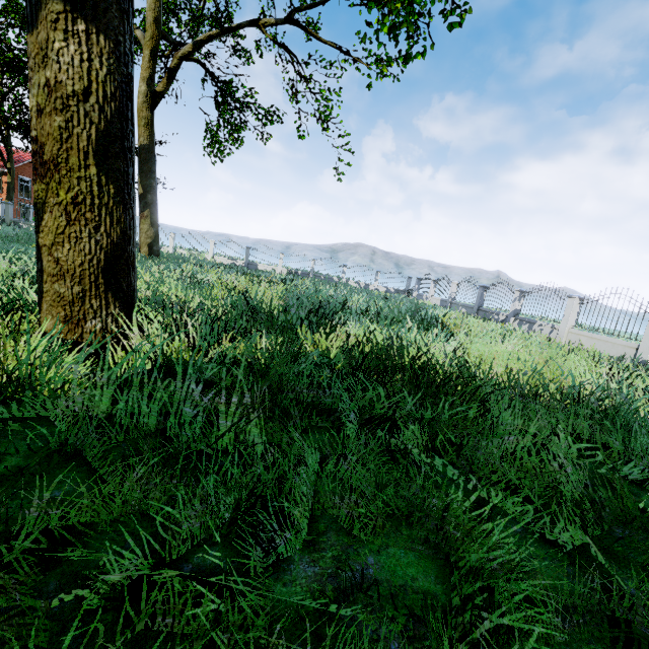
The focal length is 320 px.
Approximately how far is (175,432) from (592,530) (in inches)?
125

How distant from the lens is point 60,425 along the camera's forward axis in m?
2.47

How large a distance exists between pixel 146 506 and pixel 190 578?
1.78ft

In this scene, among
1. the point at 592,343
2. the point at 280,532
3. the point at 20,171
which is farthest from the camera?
the point at 20,171

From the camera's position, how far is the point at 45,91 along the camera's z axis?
301cm

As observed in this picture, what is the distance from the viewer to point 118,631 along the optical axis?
123 centimetres

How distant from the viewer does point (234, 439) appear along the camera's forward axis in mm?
2738

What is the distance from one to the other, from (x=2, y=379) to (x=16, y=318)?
1.66 m

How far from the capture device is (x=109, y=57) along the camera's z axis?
121 inches

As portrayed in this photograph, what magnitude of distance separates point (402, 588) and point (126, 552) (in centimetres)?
137

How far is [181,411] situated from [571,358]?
916cm

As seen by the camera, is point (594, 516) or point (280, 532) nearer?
point (280, 532)

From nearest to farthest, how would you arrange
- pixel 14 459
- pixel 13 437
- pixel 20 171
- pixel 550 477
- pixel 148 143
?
pixel 14 459, pixel 13 437, pixel 550 477, pixel 148 143, pixel 20 171

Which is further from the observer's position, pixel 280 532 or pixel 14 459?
pixel 14 459

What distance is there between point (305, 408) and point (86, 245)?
2869mm

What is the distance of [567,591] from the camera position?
1.67 meters

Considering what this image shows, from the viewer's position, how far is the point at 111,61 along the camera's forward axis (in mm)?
3098

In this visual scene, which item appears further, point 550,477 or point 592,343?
point 592,343

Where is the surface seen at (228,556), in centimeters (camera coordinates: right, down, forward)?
(-50, 120, 168)

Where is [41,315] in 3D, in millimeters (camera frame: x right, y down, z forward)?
(-3163, -96, 3621)

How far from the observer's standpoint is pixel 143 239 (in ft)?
66.4

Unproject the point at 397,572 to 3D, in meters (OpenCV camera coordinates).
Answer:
(0.39, 1.35, 1.76)

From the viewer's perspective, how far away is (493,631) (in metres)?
1.47
